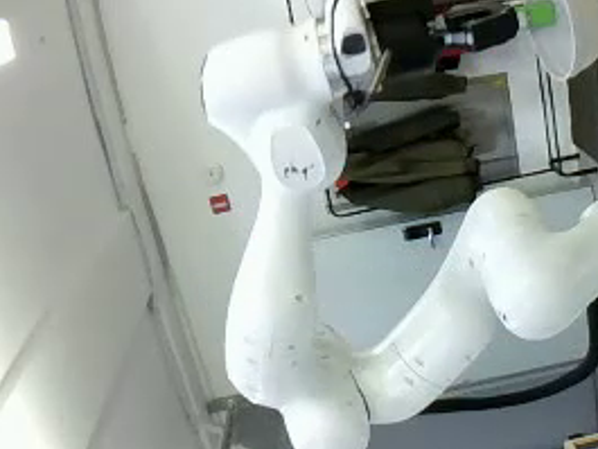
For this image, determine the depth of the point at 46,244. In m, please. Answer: 3.123 metres.
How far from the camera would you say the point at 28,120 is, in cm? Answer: 312.6 centimetres.
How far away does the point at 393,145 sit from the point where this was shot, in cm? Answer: 383.8 centimetres.
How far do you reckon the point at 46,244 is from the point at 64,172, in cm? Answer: 38.6 centimetres.
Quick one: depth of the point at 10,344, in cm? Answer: 274.6 centimetres.
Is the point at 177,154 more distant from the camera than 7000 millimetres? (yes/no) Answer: No.
